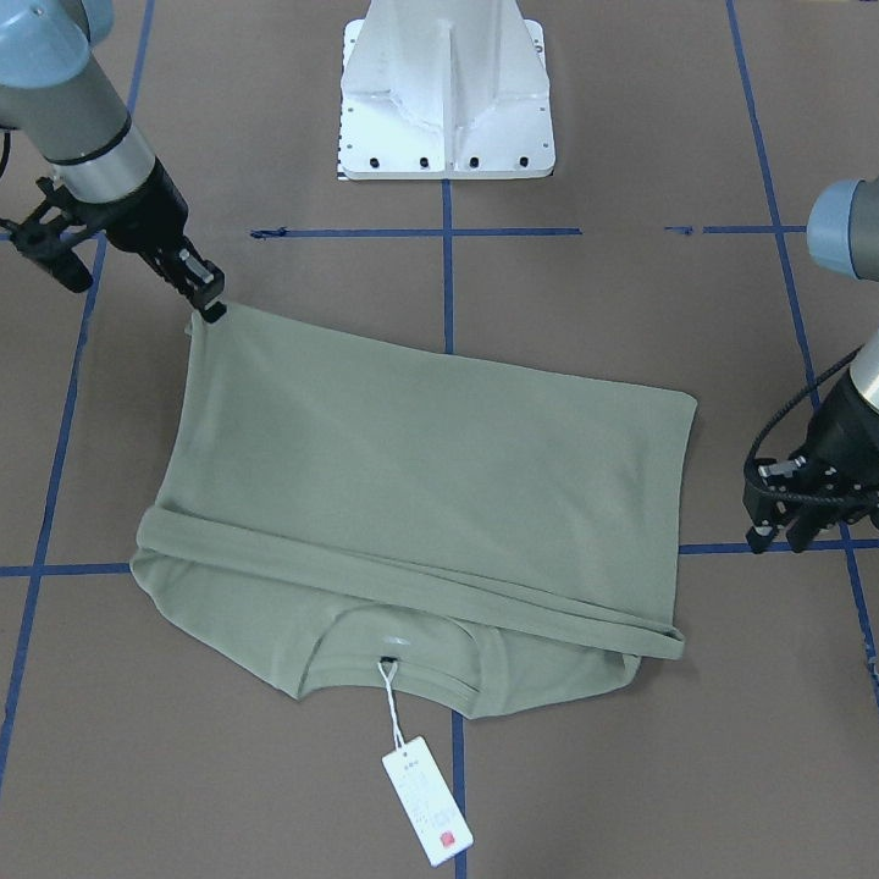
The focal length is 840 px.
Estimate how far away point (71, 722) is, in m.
0.753
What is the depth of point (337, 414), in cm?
88.5
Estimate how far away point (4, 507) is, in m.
0.838
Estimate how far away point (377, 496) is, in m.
0.846
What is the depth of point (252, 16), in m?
1.128
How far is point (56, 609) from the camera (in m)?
0.794
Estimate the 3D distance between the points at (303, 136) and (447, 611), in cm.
63.2
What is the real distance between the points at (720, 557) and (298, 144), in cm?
70.6
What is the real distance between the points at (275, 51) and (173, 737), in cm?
86.2
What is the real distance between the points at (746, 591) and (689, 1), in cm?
84.0
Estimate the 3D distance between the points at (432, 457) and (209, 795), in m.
0.371
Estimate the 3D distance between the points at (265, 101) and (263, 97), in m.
0.009
